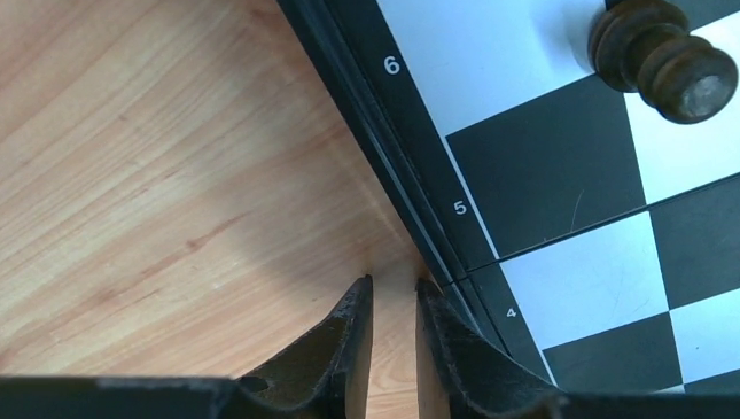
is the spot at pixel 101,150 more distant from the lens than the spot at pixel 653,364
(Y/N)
N.
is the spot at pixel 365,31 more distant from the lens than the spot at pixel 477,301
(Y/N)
N.
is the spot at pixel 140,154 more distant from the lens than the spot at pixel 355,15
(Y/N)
Y.
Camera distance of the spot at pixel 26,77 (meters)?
Approx. 0.118 metres.
